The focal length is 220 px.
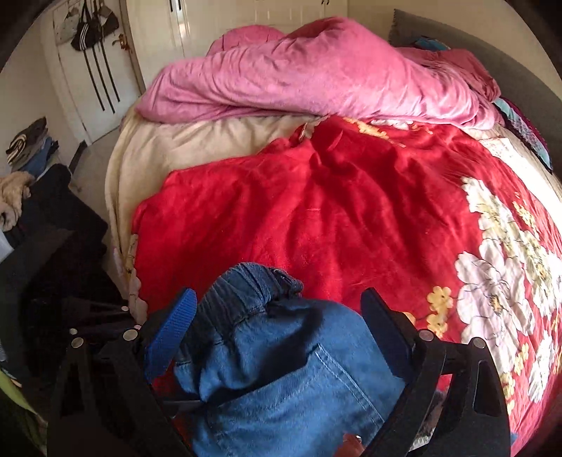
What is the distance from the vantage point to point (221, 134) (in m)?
0.354

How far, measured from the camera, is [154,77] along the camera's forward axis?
1.283 m

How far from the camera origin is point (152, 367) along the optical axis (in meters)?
0.062

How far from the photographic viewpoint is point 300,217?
0.699ft

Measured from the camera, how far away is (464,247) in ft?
0.571

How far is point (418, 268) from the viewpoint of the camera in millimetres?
171

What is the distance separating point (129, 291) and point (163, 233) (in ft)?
0.239

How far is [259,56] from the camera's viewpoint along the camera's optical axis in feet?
0.897

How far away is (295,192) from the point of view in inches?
9.12

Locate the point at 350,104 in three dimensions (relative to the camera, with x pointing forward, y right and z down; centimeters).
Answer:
(32.7, 12.8, -23.0)

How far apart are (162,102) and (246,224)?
0.356 meters

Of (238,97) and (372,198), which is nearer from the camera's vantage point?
(372,198)

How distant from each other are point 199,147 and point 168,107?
0.151 m

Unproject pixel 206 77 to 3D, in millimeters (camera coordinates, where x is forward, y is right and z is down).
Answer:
(295, -129, -273)

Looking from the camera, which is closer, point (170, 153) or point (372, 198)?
point (372, 198)

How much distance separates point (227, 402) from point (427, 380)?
0.109 meters

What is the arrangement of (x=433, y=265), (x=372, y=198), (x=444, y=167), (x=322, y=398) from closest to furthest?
1. (x=322, y=398)
2. (x=433, y=265)
3. (x=372, y=198)
4. (x=444, y=167)

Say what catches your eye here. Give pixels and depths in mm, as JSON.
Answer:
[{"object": "bed", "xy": [148, 165], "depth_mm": 304}, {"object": "pink duvet", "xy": [316, 81], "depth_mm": 285}, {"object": "back pocket", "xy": [337, 387], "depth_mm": 102}]
